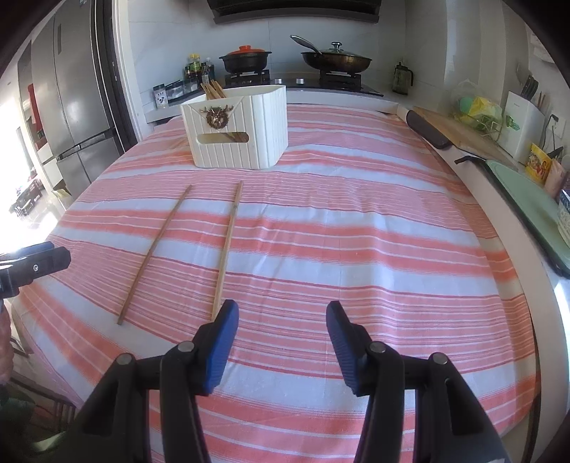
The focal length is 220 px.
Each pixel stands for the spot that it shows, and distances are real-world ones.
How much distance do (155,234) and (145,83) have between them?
90.9 centimetres

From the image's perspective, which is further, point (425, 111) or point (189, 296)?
point (425, 111)

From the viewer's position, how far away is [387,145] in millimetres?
399

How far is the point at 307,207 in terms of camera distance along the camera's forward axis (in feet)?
0.881

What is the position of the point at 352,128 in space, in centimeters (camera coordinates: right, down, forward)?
(17.6, -29.2, 46.6)

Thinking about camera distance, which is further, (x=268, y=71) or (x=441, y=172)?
(x=268, y=71)

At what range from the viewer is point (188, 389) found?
0.175 ft

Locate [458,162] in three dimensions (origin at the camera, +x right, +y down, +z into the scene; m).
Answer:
(0.330, -0.156, 0.284)

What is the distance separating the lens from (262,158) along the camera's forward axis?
323mm

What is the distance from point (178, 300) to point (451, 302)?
0.271 m

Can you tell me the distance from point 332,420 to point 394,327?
0.092 meters

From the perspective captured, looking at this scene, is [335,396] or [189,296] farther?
[189,296]

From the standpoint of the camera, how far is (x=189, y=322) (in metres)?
0.173

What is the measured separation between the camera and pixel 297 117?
53.5 centimetres

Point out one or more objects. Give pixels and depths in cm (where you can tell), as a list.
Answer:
- cutting board [459, 131]
- green tray [527, 203]
- cream ribbed utensil box [238, 128]: 28.8 cm

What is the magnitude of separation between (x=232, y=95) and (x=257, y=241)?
1.052 feet

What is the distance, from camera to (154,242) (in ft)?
0.786

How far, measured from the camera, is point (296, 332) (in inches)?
6.54
